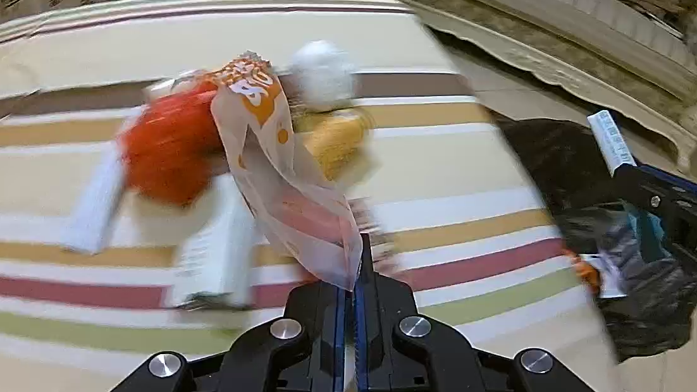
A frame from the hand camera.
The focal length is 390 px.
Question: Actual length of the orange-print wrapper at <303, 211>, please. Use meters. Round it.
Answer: About 0.07 meters.

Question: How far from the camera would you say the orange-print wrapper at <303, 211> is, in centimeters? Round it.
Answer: Looks like 10 centimeters.

